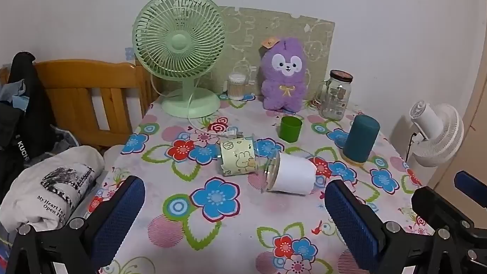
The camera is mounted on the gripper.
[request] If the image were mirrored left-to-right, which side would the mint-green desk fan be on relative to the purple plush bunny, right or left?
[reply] right
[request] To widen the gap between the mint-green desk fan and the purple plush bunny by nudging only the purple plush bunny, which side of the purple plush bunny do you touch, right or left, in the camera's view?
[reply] left
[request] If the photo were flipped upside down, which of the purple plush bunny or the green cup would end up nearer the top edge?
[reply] the green cup
